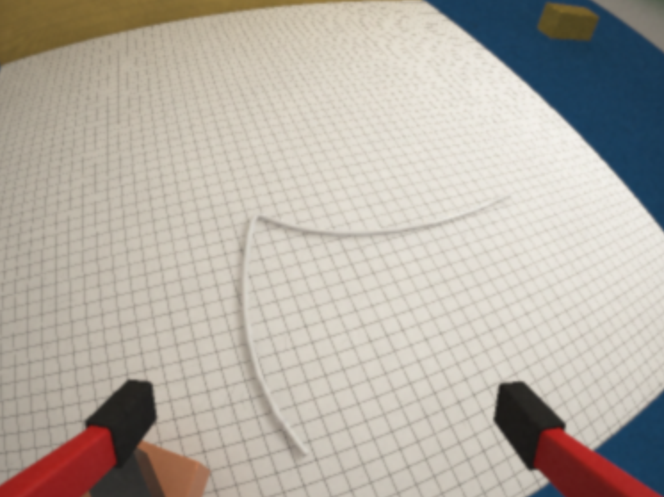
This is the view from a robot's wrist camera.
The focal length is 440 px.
Q1. Report the depth value at the cube located at <129, 488>. Report lengths in centimeters. Answer in JSON.
A1. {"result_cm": 16.8}

Q2. Report the depth value at the surface at <362, 332>. Report lengths in centimeters. Answer in JSON.
A2. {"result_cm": 30.9}

Q3. Report the depth value at the surface at <657, 216>. Report lengths in centimeters. Answer in JSON.
A3. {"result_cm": 170.2}

